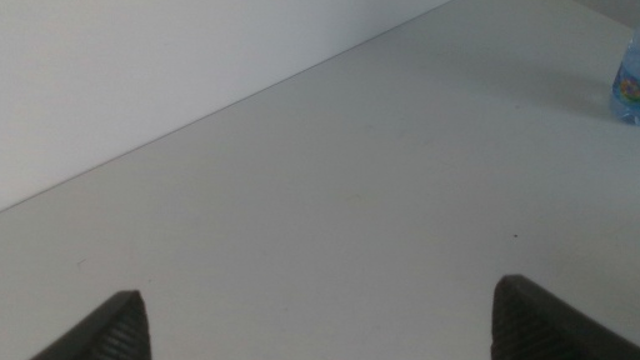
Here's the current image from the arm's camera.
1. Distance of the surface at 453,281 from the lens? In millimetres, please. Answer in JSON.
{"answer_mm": 510}
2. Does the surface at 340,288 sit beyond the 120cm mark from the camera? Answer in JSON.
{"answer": false}
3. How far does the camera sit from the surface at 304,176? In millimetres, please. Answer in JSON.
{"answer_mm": 617}
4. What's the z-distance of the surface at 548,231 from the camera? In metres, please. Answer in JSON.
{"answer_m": 0.538}
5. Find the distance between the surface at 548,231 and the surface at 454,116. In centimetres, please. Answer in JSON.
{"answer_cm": 18.3}
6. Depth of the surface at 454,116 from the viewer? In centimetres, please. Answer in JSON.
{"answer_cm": 66.2}
